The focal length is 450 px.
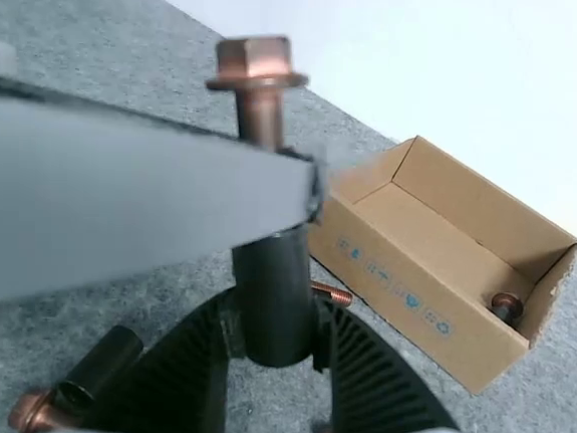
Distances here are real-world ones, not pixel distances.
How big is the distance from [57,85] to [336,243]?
0.267 m

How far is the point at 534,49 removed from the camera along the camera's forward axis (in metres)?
0.385

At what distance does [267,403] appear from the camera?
0.723ft

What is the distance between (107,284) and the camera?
0.812 ft

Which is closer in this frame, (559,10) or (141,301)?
(141,301)

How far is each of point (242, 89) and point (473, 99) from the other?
39.5 cm

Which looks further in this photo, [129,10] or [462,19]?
[129,10]

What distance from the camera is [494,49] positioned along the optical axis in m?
0.403

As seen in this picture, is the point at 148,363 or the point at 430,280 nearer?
the point at 148,363

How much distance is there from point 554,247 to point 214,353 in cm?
32.8

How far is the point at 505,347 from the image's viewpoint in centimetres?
23.5

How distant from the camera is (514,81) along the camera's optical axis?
40.3 cm

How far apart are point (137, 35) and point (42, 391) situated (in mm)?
408

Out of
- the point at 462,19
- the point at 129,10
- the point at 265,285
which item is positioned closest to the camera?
the point at 265,285

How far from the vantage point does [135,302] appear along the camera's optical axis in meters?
0.243

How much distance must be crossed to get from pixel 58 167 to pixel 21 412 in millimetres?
170

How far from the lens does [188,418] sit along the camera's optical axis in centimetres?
8.0

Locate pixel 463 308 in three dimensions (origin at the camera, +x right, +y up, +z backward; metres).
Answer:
(0.095, -0.050, -0.244)

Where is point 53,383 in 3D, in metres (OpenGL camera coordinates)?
(-0.102, -0.072, -0.201)

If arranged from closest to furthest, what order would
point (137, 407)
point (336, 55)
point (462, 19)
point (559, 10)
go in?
point (137, 407)
point (559, 10)
point (462, 19)
point (336, 55)

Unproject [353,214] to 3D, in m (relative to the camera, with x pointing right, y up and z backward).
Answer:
(0.039, 0.001, -0.271)

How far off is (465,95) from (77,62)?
360 mm

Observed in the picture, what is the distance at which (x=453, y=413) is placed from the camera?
0.245m
